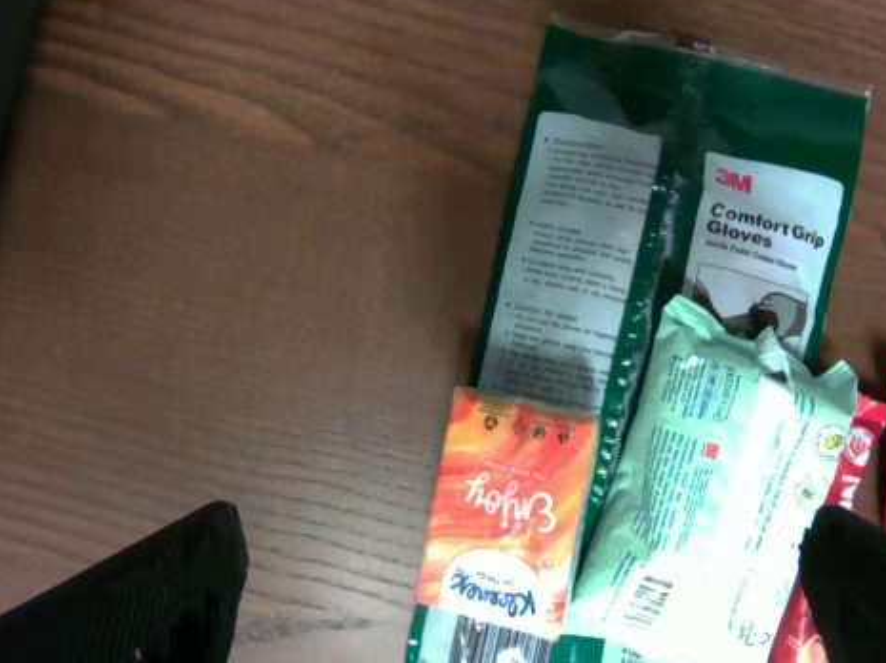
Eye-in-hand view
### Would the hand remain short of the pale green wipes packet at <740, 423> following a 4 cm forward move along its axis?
yes

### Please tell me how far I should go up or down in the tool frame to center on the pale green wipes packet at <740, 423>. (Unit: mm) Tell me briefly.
Move 54 mm down.

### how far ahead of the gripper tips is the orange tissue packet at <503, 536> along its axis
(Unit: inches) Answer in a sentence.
Ignoring sideways offset, the orange tissue packet at <503, 536> is ahead of the fingertips along the approach axis by 3.2 in.

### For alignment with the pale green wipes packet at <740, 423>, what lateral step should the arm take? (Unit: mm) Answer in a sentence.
The side offset from the fingertips to the pale green wipes packet at <740, 423> works out to 77 mm to the right.

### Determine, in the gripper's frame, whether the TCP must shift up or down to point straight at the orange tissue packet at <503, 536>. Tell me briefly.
It's down in the gripper's frame.

